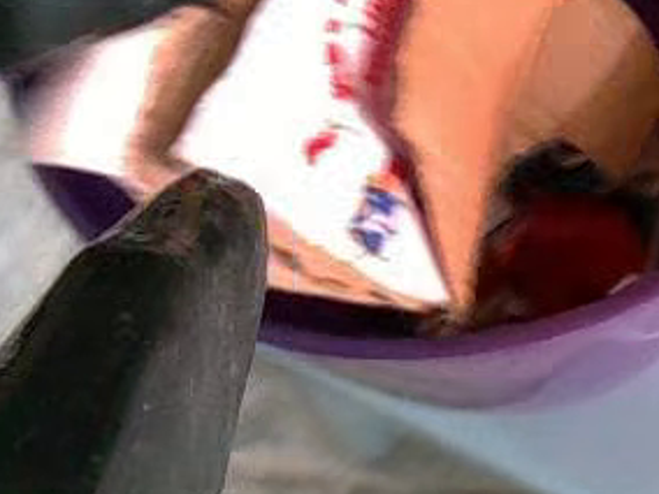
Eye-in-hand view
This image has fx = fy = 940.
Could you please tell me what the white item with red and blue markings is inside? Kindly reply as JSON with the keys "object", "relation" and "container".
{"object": "white item with red and blue markings", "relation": "in", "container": "purple round-rimmed container"}
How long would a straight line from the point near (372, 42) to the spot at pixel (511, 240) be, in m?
Approx. 0.167 metres.
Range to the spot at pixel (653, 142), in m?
Approx. 0.413 metres.
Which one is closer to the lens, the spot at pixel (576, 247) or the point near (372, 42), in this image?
The point near (372, 42).
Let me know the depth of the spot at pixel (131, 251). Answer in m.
Approx. 0.080 metres.
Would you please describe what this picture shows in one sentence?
A blurry close-up shows a dark gripper finger in front of a purple round-rimmed container holding a white item with red and blue markings, orange-brown pieces and something dark red.
